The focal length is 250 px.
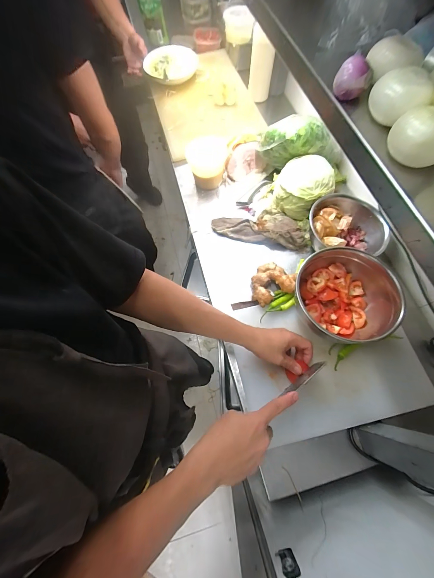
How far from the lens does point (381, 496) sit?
1.639 ft

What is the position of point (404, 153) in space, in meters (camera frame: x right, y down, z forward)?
(0.205, -0.149, 0.272)

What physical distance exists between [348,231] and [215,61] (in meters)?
1.030

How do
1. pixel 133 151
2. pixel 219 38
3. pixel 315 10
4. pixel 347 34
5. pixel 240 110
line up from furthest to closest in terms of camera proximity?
pixel 133 151
pixel 219 38
pixel 240 110
pixel 315 10
pixel 347 34

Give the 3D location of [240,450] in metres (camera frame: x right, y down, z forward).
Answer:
(0.033, 0.223, 0.342)

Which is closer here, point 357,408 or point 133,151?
point 357,408

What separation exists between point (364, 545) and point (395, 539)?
48mm

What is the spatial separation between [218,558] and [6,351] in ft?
5.075

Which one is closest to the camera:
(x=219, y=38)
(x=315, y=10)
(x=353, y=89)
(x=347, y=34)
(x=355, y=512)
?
(x=353, y=89)

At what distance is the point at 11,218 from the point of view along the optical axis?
0.195 metres

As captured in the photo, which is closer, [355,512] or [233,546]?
[355,512]

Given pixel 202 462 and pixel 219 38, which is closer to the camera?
pixel 202 462

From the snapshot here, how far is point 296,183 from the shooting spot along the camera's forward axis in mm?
668

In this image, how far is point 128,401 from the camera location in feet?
1.030

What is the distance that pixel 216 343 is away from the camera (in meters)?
1.523

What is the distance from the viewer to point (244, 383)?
0.580m

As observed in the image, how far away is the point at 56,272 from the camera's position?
0.234 meters

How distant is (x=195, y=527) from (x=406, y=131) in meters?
1.642

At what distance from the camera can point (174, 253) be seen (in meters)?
1.856

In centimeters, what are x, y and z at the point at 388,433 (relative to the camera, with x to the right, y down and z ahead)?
(30.5, 25.8, 44.2)

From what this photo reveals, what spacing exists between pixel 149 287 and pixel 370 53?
1.462 ft

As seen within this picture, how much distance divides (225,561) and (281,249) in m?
1.430

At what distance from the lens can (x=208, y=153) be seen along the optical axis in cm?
79.0
